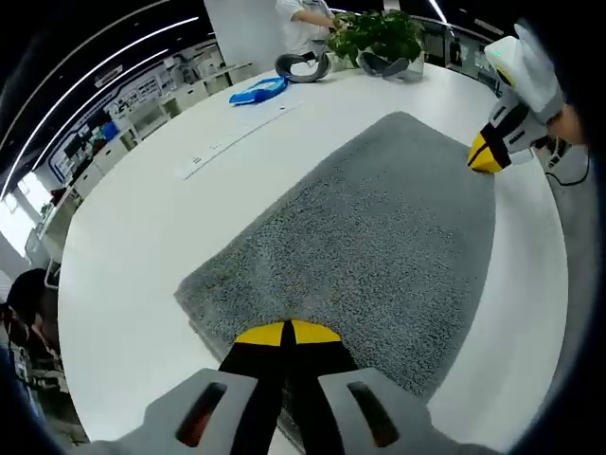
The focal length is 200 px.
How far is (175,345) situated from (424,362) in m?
0.187

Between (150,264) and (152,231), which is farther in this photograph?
(152,231)

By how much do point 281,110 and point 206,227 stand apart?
0.295 meters

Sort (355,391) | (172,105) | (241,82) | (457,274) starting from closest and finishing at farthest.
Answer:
(355,391) < (457,274) < (241,82) < (172,105)

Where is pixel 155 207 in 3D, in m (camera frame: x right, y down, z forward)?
(-0.210, -0.035, 0.248)

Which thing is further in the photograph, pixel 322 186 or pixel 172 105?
pixel 172 105

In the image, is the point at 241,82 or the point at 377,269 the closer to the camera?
the point at 377,269

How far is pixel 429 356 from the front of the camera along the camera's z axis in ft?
0.281

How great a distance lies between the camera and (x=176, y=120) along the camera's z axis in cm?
57.2

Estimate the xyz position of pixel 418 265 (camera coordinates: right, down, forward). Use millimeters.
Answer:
(83, 24, 117)

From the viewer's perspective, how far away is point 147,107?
60.02 inches

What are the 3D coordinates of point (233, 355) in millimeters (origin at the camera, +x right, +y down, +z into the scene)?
(-27, 54, 71)

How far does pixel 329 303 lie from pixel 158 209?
10.43 inches

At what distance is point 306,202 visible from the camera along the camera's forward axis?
6.31 inches

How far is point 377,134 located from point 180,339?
313mm

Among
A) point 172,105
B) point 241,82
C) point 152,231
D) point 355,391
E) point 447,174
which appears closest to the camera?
point 355,391

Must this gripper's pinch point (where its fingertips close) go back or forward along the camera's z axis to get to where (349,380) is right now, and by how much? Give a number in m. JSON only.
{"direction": "back", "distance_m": 0.070}

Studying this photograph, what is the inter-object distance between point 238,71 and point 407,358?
12.052 ft

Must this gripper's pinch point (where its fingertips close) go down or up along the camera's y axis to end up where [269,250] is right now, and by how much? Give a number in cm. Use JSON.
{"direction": "up", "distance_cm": 3.6}

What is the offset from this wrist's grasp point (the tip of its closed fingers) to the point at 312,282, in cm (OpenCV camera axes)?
(1.4, -1.8, 0.0)

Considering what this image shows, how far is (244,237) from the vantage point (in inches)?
5.84

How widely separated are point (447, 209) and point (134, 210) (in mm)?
430

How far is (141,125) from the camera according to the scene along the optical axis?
1563 millimetres

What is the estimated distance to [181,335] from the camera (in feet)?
0.435

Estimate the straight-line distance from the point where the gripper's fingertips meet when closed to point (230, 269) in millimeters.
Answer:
51

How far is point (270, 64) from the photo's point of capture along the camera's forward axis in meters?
2.175

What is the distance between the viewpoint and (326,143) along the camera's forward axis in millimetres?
247
